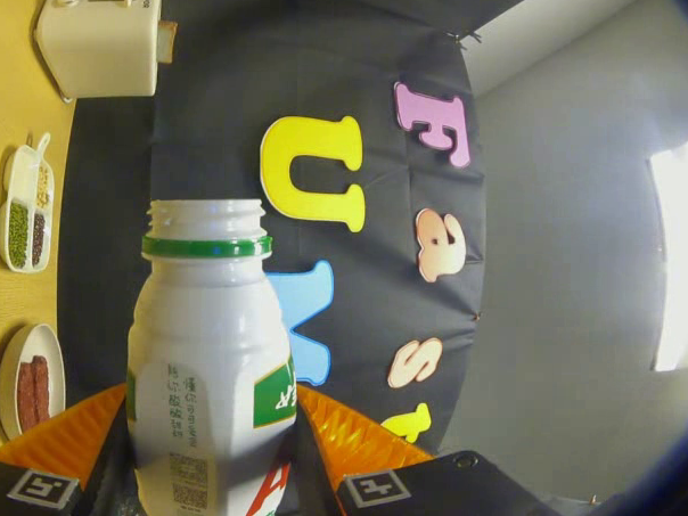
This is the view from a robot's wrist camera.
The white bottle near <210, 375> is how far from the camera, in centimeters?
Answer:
9.0 cm
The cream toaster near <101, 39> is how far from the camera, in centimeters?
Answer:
39.0 cm
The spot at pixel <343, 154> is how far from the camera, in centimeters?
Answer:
105.1 cm
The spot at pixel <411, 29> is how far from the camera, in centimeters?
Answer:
126.7 cm
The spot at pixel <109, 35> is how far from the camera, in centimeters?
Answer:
39.1 cm
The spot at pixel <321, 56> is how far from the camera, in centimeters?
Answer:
104.4 cm
